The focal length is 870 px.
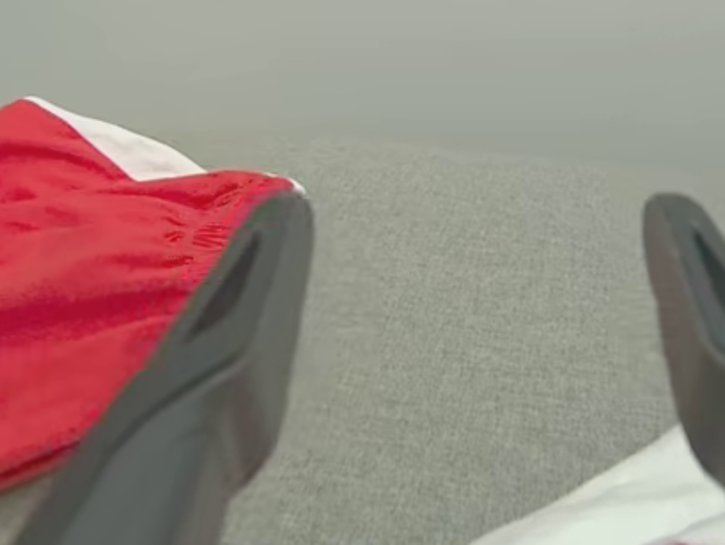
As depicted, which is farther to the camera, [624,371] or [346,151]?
[346,151]

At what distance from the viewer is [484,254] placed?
0.359 meters

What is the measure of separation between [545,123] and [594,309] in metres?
0.443

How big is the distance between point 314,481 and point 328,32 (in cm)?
55.6

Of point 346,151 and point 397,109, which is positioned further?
point 397,109

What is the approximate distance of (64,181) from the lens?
39.0 centimetres

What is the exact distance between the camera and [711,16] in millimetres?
638

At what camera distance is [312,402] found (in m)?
0.289

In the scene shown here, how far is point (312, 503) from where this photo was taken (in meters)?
0.256

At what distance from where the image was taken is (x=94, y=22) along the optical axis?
81.6cm

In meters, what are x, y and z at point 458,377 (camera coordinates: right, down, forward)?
(0.032, 0.035, 0.294)

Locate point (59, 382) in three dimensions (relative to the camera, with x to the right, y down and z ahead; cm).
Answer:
(-8.3, 3.0, 26.4)

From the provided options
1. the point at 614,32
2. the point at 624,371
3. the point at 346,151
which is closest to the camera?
the point at 624,371

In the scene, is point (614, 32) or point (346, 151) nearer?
point (346, 151)

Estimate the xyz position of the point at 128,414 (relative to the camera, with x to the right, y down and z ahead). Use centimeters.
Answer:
(-1.9, 1.2, 7.8)

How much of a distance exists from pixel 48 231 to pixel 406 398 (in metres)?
0.132

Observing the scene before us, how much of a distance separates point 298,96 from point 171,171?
395 millimetres

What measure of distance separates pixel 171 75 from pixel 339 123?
165 mm

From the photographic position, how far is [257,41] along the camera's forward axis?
0.776 metres

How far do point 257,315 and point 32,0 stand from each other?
83.1 centimetres

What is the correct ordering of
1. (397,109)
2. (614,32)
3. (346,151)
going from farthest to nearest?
(397,109) → (614,32) → (346,151)

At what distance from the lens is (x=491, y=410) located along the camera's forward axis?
280 millimetres

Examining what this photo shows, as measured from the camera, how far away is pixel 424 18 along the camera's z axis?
71.5 centimetres
